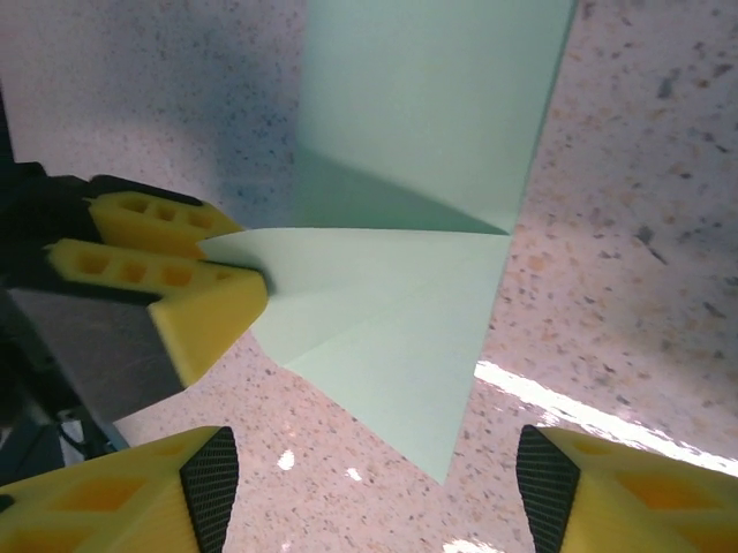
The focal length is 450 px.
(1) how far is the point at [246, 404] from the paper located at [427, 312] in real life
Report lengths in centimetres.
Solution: 15.0
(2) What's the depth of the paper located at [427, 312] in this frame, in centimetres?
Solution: 15.1
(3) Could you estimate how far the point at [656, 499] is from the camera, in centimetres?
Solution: 6.9
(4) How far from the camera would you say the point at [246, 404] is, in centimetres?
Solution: 25.6
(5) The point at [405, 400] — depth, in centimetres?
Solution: 16.7
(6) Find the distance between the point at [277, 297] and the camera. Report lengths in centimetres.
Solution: 16.5
